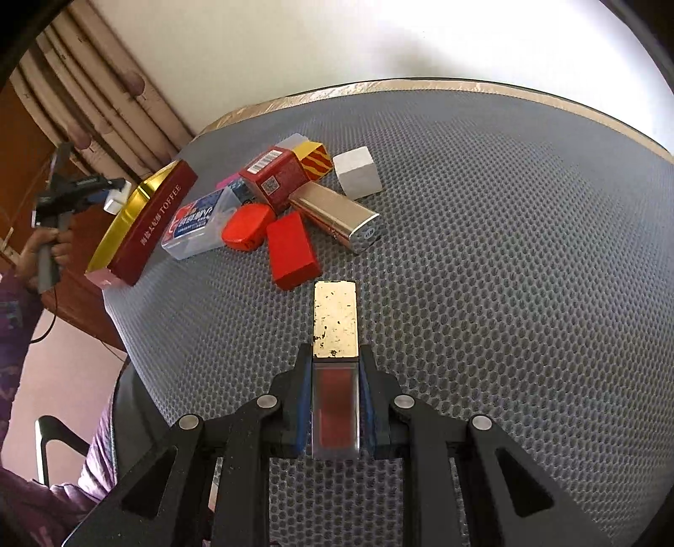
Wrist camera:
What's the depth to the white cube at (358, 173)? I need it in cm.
20.1 centimeters
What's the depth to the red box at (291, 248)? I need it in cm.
19.6 centimeters
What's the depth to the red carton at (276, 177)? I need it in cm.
22.3 centimeters
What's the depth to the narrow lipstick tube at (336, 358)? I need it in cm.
10.3 centimeters
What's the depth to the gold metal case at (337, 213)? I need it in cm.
19.2 centimeters
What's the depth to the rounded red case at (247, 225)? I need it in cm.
23.3 centimeters
